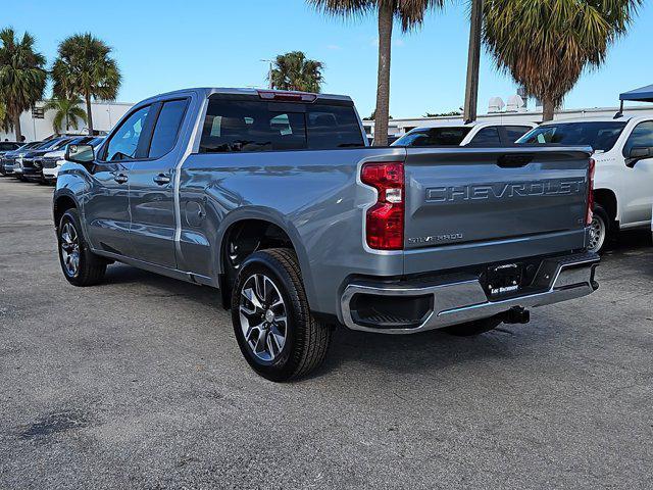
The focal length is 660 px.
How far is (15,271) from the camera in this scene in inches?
309

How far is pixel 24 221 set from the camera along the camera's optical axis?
13.2 metres

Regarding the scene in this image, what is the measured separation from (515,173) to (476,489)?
1827 mm

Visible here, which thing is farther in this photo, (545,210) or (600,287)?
(600,287)

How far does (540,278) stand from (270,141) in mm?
2425

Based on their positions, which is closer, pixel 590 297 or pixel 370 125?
pixel 590 297

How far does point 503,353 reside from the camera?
473 cm

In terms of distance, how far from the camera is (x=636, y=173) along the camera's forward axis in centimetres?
872

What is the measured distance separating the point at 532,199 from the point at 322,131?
7.45ft

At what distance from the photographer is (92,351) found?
475cm

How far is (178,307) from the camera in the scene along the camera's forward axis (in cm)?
605

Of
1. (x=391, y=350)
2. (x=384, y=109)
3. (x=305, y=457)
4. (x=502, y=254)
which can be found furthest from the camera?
(x=384, y=109)

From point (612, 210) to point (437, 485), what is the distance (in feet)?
22.2

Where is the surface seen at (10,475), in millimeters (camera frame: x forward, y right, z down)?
(2988, -1438, 1048)

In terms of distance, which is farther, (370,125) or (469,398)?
(370,125)

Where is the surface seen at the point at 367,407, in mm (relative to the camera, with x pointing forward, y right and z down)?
(3764, 237, 933)

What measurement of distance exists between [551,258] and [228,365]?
224 centimetres

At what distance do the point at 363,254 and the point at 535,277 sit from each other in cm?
126

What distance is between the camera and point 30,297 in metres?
6.46

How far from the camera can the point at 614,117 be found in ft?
30.2

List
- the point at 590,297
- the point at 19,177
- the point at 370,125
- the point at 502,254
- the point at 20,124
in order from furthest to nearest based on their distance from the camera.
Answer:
the point at 20,124 → the point at 370,125 → the point at 19,177 → the point at 590,297 → the point at 502,254

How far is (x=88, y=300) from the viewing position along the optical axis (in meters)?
6.36

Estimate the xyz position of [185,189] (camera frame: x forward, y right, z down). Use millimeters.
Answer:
(4867, -1048, -412)
